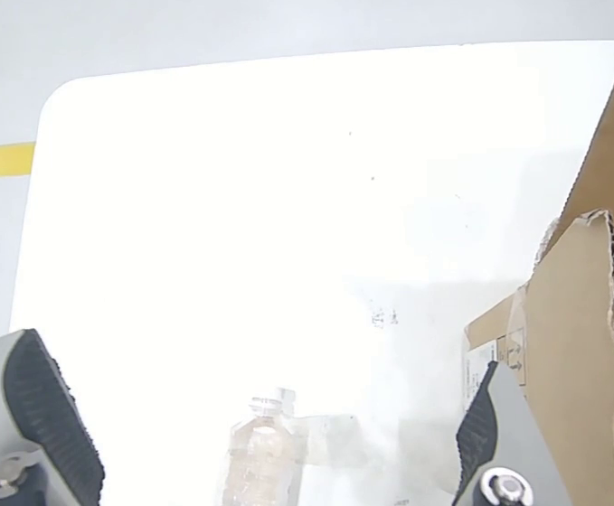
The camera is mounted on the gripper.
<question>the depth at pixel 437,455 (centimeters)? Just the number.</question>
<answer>36.5</answer>
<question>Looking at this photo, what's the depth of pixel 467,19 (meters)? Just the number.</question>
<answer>1.220</answer>
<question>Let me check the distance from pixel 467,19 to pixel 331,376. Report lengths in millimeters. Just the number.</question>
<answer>1138</answer>
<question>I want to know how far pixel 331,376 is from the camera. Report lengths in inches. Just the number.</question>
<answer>15.6</answer>
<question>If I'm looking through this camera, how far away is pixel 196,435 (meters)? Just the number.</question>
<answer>0.390</answer>
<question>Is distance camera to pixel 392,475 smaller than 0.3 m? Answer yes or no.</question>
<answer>No.</answer>
